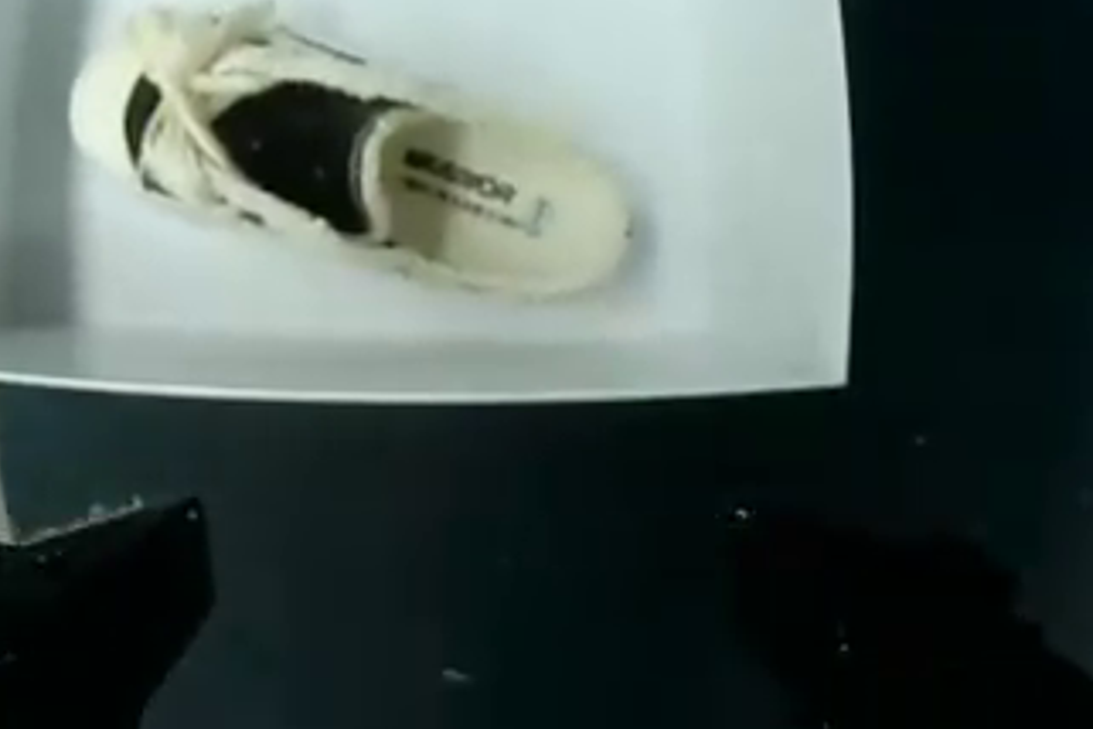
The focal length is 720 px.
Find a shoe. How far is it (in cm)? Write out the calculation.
Location: (243, 120)
Edge pixels: (316, 244), (391, 76)
Span in pixels = sqrt((391 - 316)**2 + (244 - 76)**2) = 184 px
Real span ~ 6.9 cm
Distance = focal length * real span / span in pixels = 720 * 6.9 / 184 = 27.0 cm
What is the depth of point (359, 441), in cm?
34.3
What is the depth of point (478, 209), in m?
0.316
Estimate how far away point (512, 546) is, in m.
0.345
